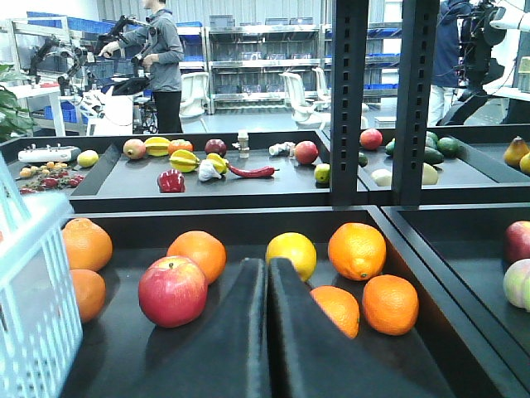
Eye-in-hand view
> Turning the camera which way, left or right, would succeed in moving the basket located at x=41, y=335 toward the centre of the frame?
left
> Gust hitting the basket located at x=41, y=335 on its centre-facing side: would it move left or right in the photo?
left
